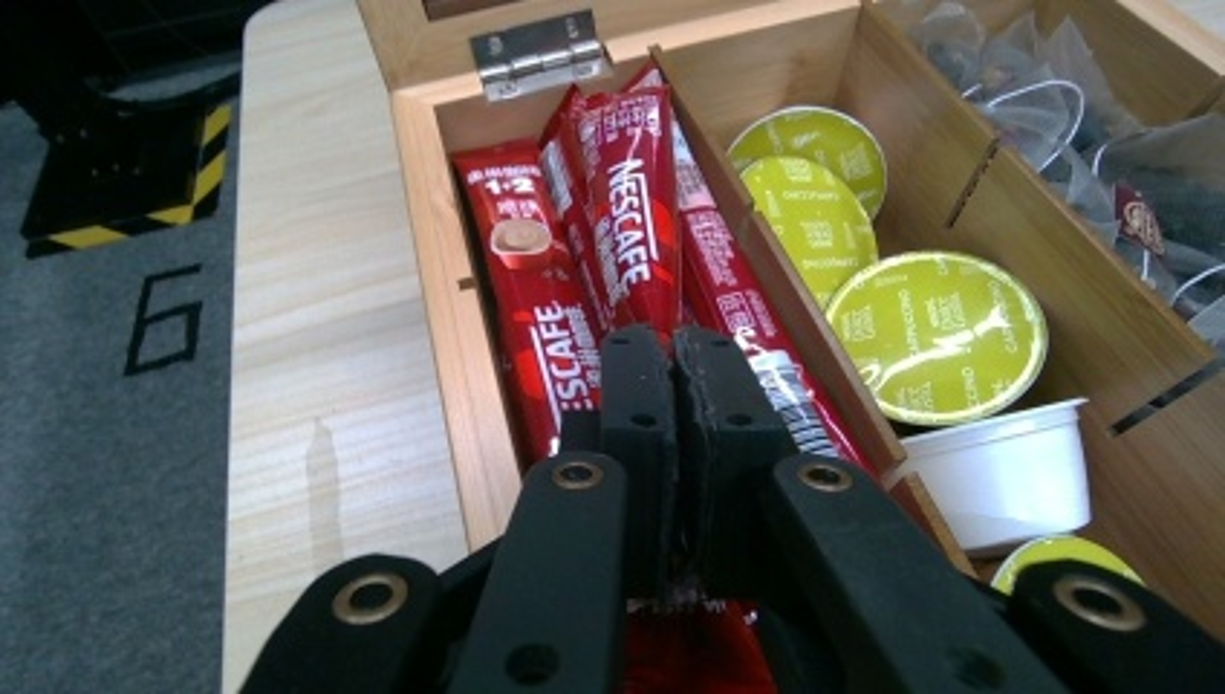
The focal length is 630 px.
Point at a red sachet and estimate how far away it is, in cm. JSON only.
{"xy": [547, 339], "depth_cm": 13.8}
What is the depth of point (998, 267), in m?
0.17
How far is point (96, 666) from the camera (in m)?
0.74
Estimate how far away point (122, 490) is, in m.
0.86
